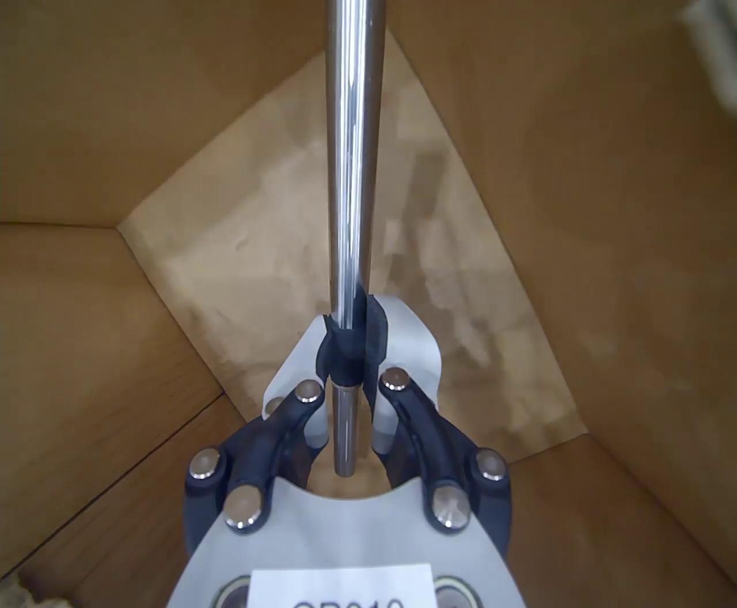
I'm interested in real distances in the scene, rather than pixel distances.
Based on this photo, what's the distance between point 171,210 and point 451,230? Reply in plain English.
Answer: The direct distance between point 171,210 and point 451,230 works out to 19.7cm.
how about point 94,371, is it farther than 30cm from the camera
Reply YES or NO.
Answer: NO
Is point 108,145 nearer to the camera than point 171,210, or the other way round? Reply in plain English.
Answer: Of point 171,210 and point 108,145, the one in front from the camera's view is point 108,145.
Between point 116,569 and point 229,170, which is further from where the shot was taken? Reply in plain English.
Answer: Looking at point 229,170 and point 116,569, the one further back is point 229,170.
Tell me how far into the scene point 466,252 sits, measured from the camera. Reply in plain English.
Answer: Point 466,252 has a depth from the camera of 17.8cm.
